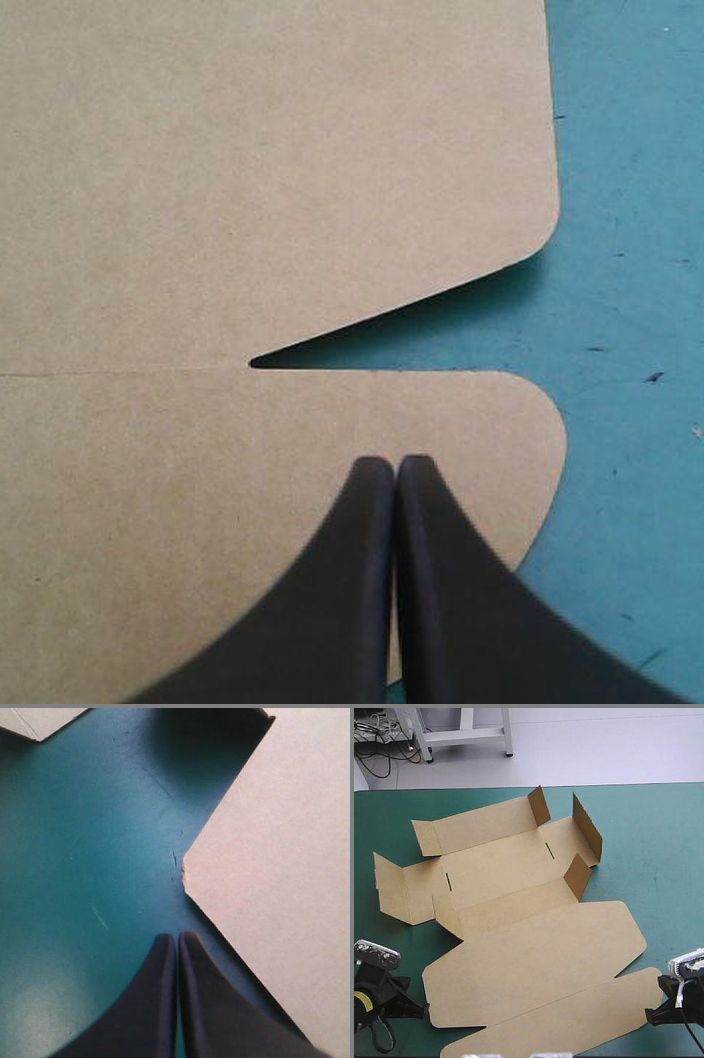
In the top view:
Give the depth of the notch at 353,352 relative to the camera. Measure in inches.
9.2 in.
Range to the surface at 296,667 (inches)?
2.6 in.
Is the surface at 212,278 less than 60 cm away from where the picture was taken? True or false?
True.
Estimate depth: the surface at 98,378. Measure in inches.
9.4 in.
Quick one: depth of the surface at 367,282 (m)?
0.239 m.
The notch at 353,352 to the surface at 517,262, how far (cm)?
6.2 cm.
